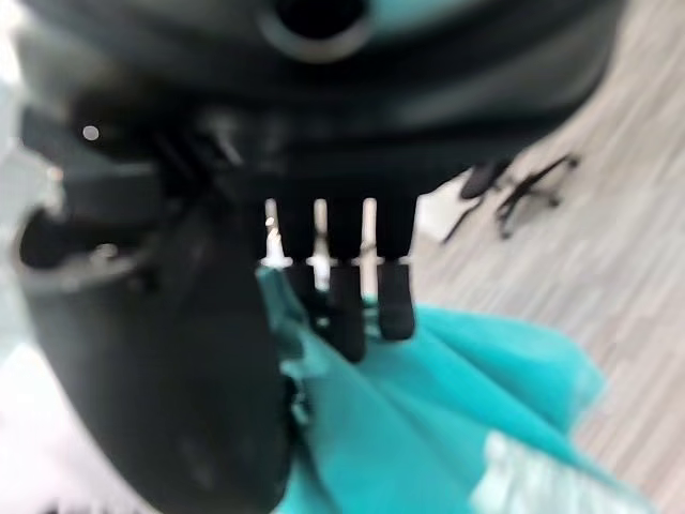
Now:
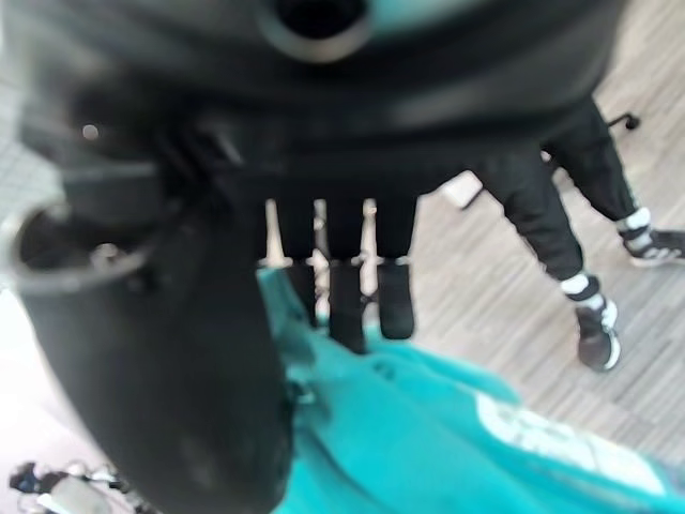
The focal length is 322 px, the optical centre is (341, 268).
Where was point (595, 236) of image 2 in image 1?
[552, 260]
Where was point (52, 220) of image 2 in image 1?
on the gripper
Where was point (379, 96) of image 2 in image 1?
on the gripper
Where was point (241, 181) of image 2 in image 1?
on the gripper
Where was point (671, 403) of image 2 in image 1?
[618, 392]
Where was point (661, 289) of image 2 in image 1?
[605, 301]
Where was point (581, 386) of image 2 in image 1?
hidden
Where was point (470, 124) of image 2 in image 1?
on the gripper
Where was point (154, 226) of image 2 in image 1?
on the gripper
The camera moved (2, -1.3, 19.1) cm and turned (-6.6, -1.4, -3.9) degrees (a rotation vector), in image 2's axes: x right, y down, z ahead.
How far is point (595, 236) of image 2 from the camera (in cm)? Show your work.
In image 1: (552, 260)
Lens distortion: small
Corrected for the turn = (552, 260) rotated by (6.6, 1.4, 3.9) degrees = (566, 237)
Shift in x = 566 - 595 = -29 px
Pixels from centre = 566 - 341 = 225 px
Depth = (focal length * move right - pixels from centre * move ahead) / shift = (322 * 2 - 225 * 19.1) / (-29) = (644 - 4297.5) / (-29) = -3653.5 / (-29) = 126.0 cm
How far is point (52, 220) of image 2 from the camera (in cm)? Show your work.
In image 1: it moves with the camera, so can't triangulate
Depth ~ 6.0 cm
